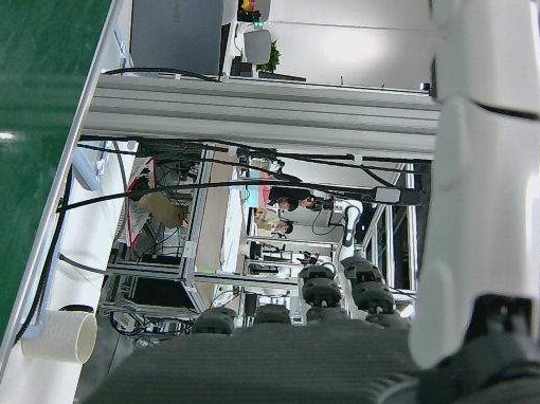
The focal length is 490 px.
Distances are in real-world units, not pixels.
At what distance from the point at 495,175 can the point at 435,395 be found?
1.43 inches

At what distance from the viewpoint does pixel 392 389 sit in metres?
0.08

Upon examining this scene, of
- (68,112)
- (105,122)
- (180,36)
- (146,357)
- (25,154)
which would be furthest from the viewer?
(180,36)

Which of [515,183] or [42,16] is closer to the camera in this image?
[515,183]

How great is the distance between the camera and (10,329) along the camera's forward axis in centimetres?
26.8

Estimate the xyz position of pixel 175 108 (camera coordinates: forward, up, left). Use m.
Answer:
(0.494, 0.094, 0.095)

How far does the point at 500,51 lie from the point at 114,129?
46.1cm

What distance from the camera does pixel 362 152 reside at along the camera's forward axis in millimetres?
494

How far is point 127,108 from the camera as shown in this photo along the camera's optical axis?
494 millimetres

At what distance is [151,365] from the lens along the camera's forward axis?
9.5 centimetres

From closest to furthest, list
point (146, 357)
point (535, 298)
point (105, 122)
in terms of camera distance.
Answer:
point (535, 298) < point (146, 357) < point (105, 122)

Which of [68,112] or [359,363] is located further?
[68,112]

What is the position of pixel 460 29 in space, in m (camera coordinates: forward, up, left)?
(0.088, 0.031, -0.034)

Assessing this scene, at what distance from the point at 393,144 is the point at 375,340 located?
40.4 centimetres

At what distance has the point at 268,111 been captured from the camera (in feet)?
1.61

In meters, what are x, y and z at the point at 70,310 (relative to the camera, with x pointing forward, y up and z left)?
(0.899, -0.197, 0.362)

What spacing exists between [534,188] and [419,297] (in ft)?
0.08

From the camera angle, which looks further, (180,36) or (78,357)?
(180,36)

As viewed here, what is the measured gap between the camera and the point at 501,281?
2.94 inches

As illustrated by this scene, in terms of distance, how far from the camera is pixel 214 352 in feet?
0.32

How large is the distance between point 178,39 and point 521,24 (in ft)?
3.88

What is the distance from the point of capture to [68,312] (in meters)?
0.85

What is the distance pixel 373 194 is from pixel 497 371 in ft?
1.46
